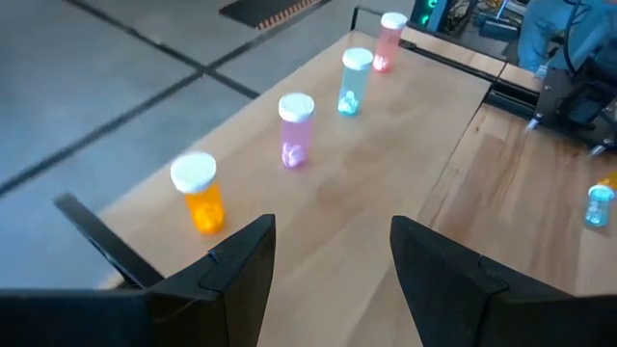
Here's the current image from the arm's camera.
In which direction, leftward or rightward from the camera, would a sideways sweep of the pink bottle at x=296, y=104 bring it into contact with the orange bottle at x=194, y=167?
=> leftward
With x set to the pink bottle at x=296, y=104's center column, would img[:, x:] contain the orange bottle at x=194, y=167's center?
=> no
